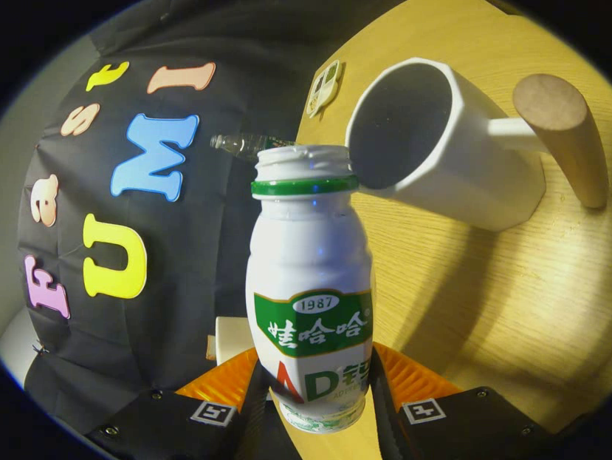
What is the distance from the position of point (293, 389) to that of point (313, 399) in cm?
1.4

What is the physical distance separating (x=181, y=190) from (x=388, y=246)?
27.83 inches

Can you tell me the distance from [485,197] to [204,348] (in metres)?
0.94

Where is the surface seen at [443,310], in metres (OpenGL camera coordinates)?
(0.108, -0.072, -0.155)

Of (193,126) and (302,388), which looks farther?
(193,126)

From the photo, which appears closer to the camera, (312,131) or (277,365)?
(277,365)

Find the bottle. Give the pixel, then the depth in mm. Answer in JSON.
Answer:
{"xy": [311, 287], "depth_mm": 80}

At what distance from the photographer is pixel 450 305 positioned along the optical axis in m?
0.15

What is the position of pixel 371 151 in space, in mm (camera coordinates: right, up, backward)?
(39, 56, -135)

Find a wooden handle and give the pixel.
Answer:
[563, 134]

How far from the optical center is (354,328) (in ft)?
0.29

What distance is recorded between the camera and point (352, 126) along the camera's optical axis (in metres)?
0.13

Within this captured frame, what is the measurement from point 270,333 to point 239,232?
28.12 inches

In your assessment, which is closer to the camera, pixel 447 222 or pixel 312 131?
pixel 447 222

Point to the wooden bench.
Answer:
(552, 300)

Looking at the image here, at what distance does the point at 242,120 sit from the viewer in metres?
0.75

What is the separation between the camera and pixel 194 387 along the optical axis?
77 millimetres

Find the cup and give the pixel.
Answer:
[435, 145]

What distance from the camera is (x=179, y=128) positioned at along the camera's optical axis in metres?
0.68

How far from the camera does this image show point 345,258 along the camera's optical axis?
8.3 centimetres

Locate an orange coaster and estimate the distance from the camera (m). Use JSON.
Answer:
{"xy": [413, 378], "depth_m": 0.083}

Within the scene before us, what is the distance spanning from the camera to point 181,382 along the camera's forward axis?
2.196 ft
